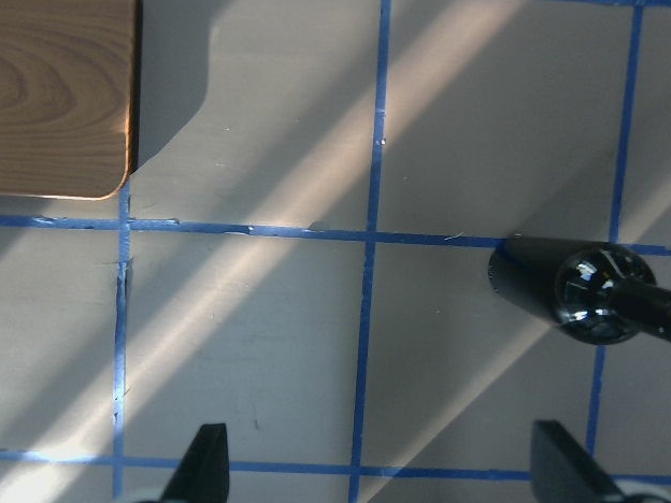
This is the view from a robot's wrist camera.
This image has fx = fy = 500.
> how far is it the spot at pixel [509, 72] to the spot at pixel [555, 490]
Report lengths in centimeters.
Close to 43.3 cm.
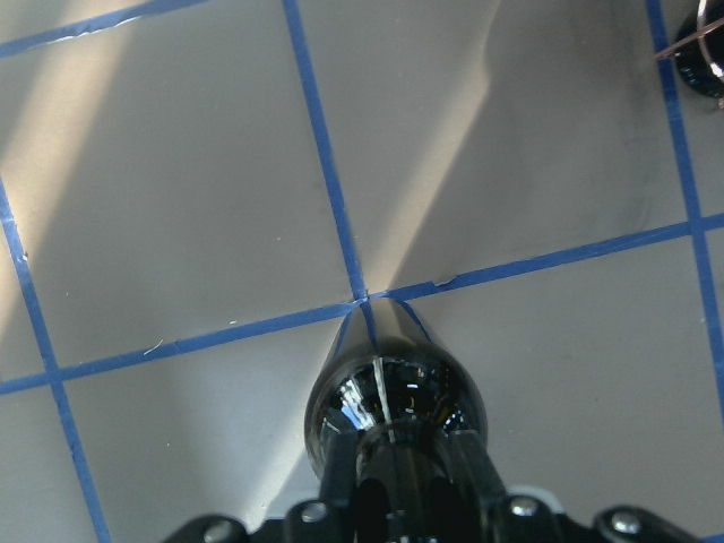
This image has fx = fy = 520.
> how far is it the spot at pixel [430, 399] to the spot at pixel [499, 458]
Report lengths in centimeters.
Close to 24.0 cm.
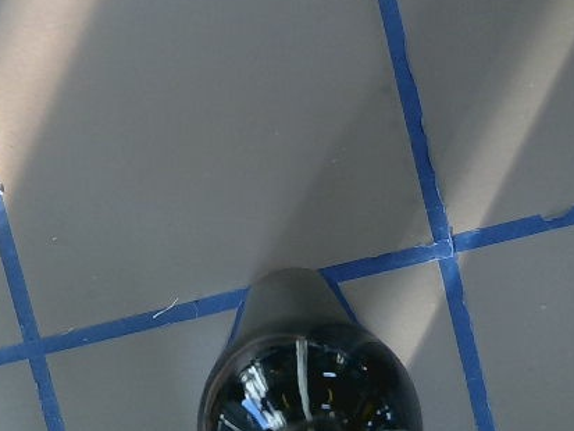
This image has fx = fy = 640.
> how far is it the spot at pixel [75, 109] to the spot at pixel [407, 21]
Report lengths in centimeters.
Close to 18.9 cm.
